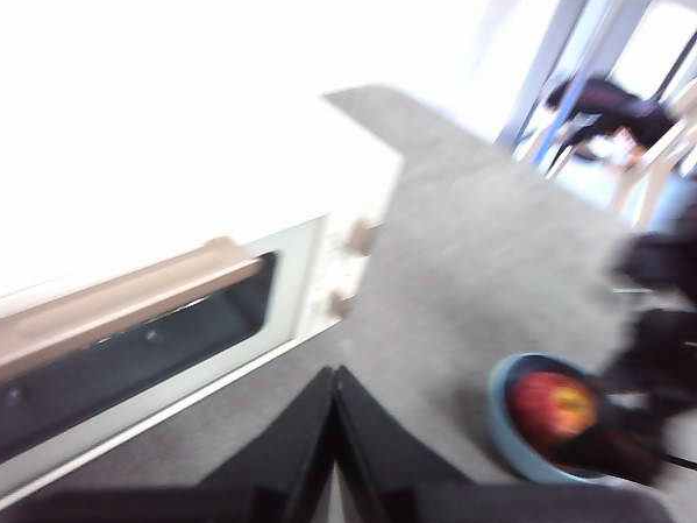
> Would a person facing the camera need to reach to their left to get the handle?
No.
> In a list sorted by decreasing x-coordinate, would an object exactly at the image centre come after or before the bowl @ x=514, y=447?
After.
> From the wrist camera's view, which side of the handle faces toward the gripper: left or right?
Right.
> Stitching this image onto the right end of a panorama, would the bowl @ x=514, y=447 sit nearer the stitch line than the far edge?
No.
